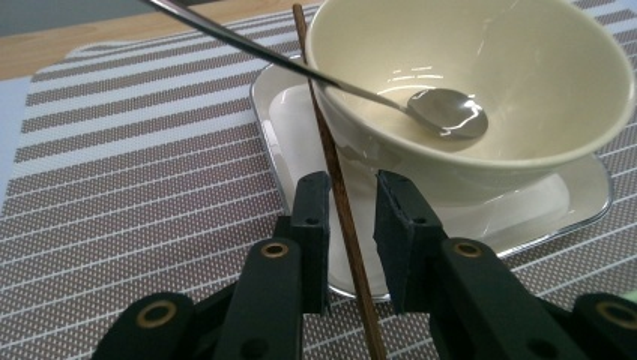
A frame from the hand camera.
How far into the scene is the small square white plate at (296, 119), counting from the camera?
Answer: Approximately 19 centimetres.
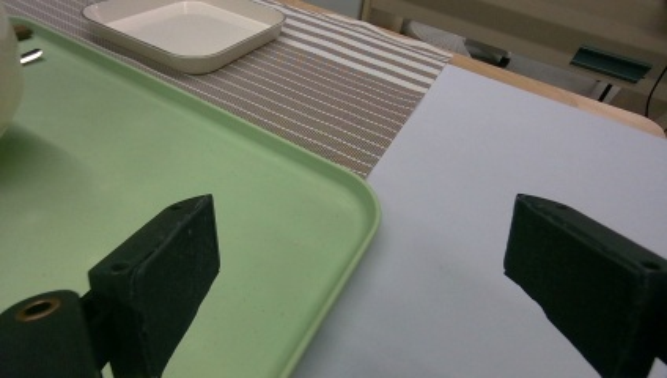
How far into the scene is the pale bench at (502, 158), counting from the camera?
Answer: Approximately 27 centimetres.
